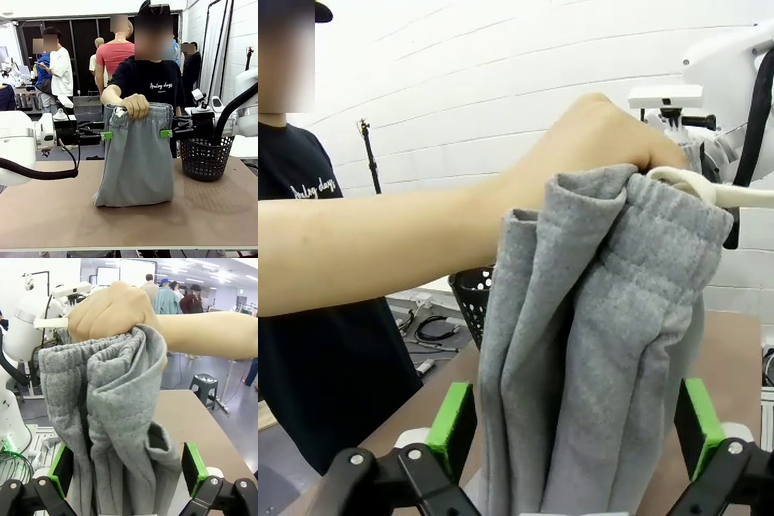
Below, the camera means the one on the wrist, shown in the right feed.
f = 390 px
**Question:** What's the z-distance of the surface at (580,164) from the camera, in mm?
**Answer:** 197 millimetres

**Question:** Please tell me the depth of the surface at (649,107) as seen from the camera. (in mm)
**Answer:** 346 millimetres

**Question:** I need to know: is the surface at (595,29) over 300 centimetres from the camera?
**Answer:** nope

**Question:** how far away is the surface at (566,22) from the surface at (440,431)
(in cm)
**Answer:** 181.9 centimetres

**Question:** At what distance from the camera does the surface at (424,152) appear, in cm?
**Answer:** 214.6 centimetres

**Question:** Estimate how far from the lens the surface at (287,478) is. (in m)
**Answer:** 1.431 metres

